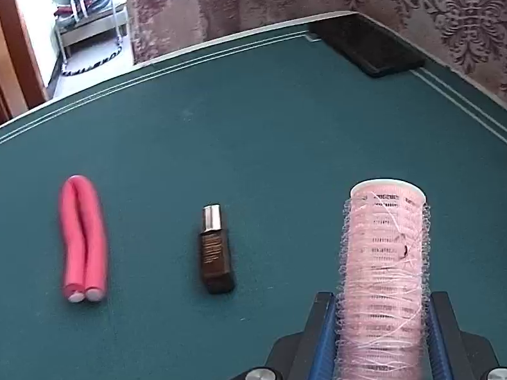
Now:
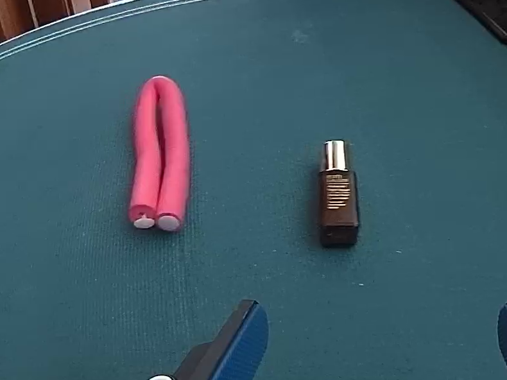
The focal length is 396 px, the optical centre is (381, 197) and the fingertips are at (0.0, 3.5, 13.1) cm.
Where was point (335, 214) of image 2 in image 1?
[211, 267]
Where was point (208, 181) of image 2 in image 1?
[124, 255]
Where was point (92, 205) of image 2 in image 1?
[41, 289]
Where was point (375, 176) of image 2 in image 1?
[254, 226]
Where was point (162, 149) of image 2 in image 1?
[84, 236]
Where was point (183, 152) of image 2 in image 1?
[100, 236]
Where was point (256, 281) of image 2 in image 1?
[165, 330]
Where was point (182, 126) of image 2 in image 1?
[97, 215]
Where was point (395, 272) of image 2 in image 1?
[269, 305]
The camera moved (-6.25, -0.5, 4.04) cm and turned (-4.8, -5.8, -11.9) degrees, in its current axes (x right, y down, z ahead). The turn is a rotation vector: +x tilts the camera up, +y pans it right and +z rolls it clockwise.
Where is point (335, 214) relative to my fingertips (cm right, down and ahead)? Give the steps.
In image 1: (211, 267)
Lens distortion: too large to triangulate
Depth ≈ 19.5 cm
Right of the camera = (x - centre x) · depth / focal length = (335 - 381) · 19.5 / 396 = -2.3 cm
Down from the camera = (y - centre y) · depth / focal length = (214 - 197) · 19.5 / 396 = 0.8 cm
From the fingertips = (right, down, depth) - fingertips = (-2.3, 0.8, 19.5) - (0.0, 3.5, 13.1) = (-2.3, -2.7, 6.4) cm
Would the fingertips close on that exact spot? no
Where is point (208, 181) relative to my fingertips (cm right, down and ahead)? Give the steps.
In image 1: (124, 255)
Lens distortion: too large to triangulate
Depth ≈ 21.8 cm
Right of the camera ≈ -10.2 cm
Down from the camera ≈ -1.0 cm
From the fingertips = (right, down, depth) - fingertips = (-10.2, -1.0, 21.8) - (0.0, 3.5, 13.1) = (-10.2, -4.5, 8.7) cm
Would the fingertips close on that exact spot? no
